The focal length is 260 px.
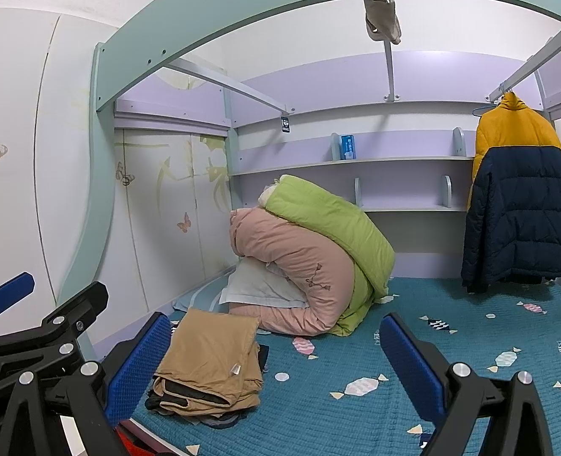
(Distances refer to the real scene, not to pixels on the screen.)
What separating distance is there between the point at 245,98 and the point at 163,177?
726 millimetres

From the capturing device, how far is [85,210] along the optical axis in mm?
739

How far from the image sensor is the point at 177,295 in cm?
114.3

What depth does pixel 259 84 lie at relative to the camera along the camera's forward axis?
1.391 metres

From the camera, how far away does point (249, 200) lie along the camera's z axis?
1.577 m

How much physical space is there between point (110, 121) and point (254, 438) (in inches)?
44.15

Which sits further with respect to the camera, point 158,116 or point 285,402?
point 158,116

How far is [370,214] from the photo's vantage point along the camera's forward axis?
1.321 m

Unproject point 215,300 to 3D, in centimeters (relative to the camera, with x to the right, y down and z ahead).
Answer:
(-28.6, 31.7, 109.2)

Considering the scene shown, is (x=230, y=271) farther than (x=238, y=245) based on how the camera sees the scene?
Yes

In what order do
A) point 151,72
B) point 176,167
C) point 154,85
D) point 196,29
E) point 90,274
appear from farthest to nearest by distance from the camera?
point 176,167
point 154,85
point 90,274
point 151,72
point 196,29

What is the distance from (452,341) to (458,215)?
68.5 cm

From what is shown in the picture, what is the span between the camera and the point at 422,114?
43.00 inches

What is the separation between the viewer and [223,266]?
4.847ft

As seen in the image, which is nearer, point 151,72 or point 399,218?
point 151,72

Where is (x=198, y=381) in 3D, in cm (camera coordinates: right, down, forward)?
(-18.9, 35.4, 50.9)

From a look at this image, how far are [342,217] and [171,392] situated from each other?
33.19 inches

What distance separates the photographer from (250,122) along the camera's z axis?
1.458 meters

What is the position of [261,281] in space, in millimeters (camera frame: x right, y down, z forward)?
(-71, 206, 985)

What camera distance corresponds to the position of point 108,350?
76.3cm

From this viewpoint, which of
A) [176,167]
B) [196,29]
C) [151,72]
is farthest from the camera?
[176,167]

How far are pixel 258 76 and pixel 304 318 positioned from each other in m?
1.348

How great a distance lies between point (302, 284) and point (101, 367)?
0.859 meters
